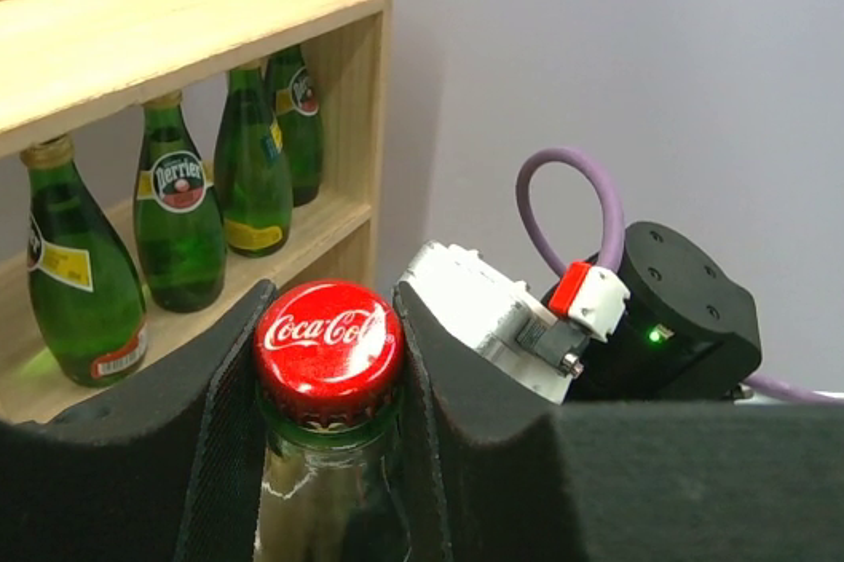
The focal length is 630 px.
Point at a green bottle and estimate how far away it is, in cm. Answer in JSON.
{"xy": [176, 214], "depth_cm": 44.9}
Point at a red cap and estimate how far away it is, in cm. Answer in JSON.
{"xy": [329, 345], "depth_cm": 10.7}
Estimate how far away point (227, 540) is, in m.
0.091
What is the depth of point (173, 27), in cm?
42.5
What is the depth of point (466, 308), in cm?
19.2
